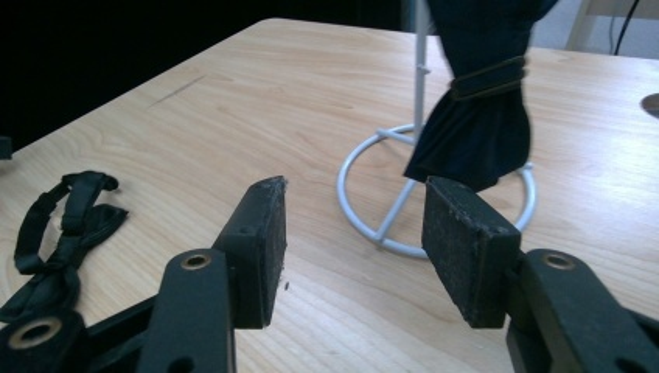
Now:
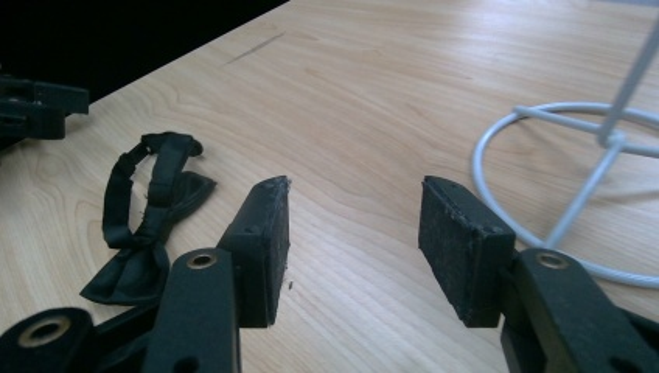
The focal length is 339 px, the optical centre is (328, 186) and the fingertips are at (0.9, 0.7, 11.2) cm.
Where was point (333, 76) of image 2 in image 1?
[240, 112]
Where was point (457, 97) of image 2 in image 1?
[338, 123]
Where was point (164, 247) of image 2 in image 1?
[76, 270]
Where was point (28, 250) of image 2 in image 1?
out of view
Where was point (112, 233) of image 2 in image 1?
[23, 262]
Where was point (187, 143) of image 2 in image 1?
[99, 180]
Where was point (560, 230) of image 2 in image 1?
[386, 223]
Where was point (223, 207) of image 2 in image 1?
[133, 232]
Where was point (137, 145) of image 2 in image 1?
[58, 184]
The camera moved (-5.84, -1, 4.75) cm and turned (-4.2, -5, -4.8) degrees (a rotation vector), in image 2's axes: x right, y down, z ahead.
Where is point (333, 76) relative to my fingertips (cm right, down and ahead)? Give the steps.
In image 1: (240, 112)
Lens distortion: small
Without the rotation = (240, 112) rotated by (4.2, 5, 4.8) degrees = (277, 81)
Shift in x = 277 - 333 = -56 px
Pixels from centre = 277 - 328 = -51 px
Depth = (focal length · move right - pixels from centre · move ahead) / shift = (339 · (-5.84) - (-51) · 4.75) / (-56) = (-1979.76 - (-242.25)) / (-56) = -1737.51 / (-56) = 31.0 cm
Right of the camera = (x - centre x) · depth / focal length = (333 - 328) · 31.0 / 339 = 0.5 cm
Down from the camera = (y - centre y) · depth / focal length = (76 - 186) · 31.0 / 339 = -10.1 cm
Offset = (right, down, depth) - fingertips = (0.5, -10.1, 31.0) - (0.9, 0.7, 11.2) = (-0.4, -10.8, 19.8) cm
Between the fingers? no
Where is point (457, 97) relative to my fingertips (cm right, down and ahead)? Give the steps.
In image 1: (338, 123)
Lens distortion: small
Without the rotation = (338, 123) rotated by (4.2, 5, 4.8) degrees = (375, 99)
Shift in x = 375 - 457 = -82 px
Pixels from centre = 375 - 328 = 47 px
Depth = (focal length · move right - pixels from centre · move ahead) / shift = (339 · (-5.84) - 47 · 4.75) / (-82) = (-1979.76 - 223.25) / (-82) = -2203.01 / (-82) = 26.9 cm
Right of the camera = (x - centre x) · depth / focal length = (457 - 328) · 26.9 / 339 = 10.2 cm
Down from the camera = (y - centre y) · depth / focal length = (97 - 186) · 26.9 / 339 = -7.1 cm
Offset = (right, down, depth) - fingertips = (10.2, -7.1, 26.9) - (0.9, 0.7, 11.2) = (9.3, -7.8, 15.7) cm
Between the fingers? no
